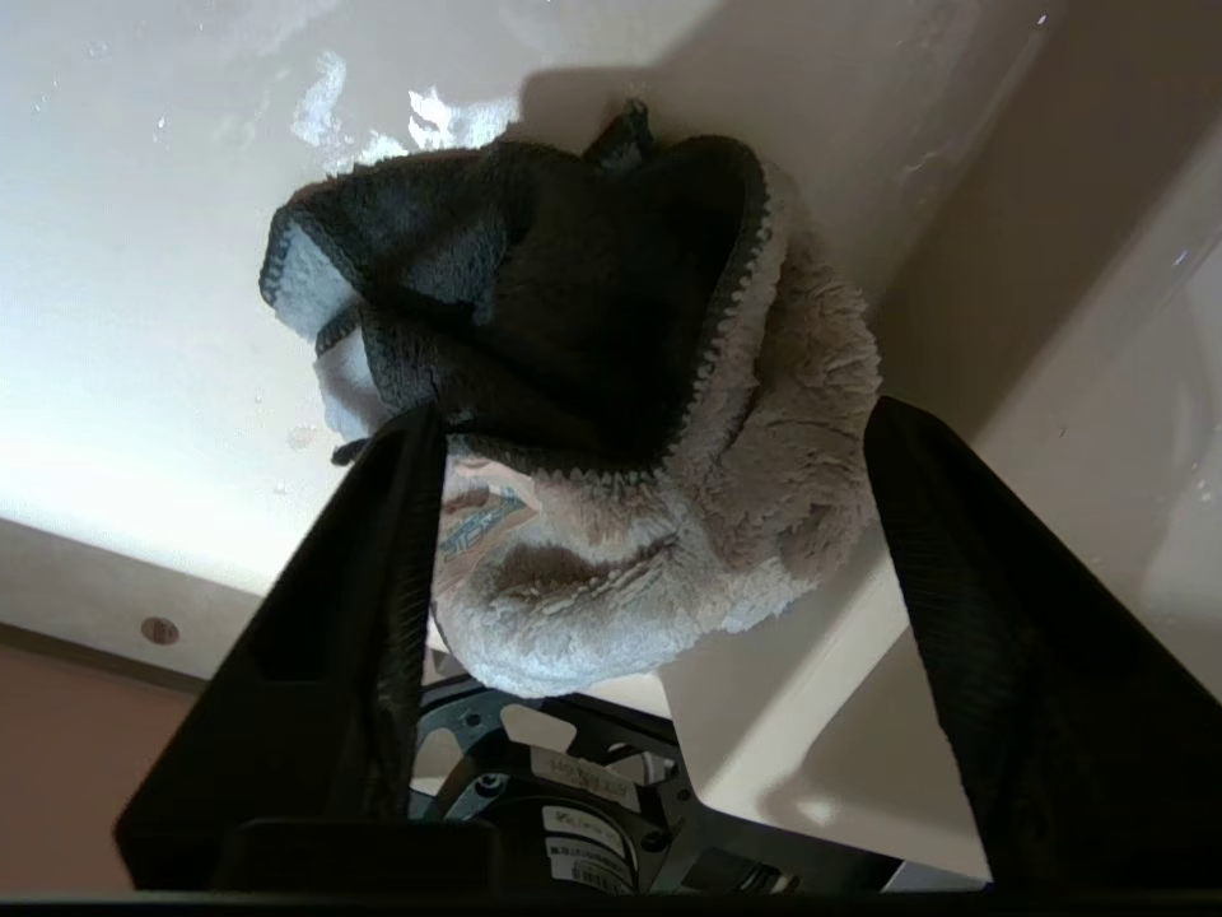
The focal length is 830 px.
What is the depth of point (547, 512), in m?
0.164
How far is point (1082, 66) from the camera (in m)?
0.165
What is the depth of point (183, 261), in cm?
20.3
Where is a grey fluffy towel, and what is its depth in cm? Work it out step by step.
Position in the image: (595, 297)
Opposite edges: (485, 148), (731, 630)
Size in the image = √((731 − 485)² + (630 − 148)²) = 541 px
Real size ≈ 10.9 cm
Distance from the camera = focal length × real size / size in the image = 830 × 10.9 / 541 = 16.7 cm
